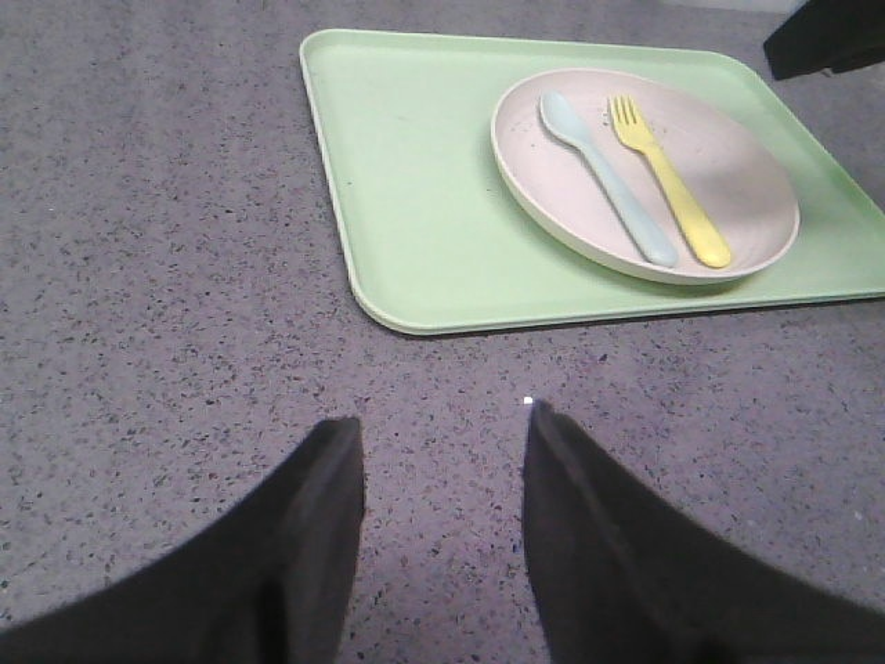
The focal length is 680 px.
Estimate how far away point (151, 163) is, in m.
0.38
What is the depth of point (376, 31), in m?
0.52
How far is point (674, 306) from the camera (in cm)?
37.3
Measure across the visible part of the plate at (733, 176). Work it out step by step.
True size ≈ 19.4 cm
Opposite edges: (492, 125), (796, 232)
Size in pixels = √((796 − 492)² + (232 − 125)²) = 322 px
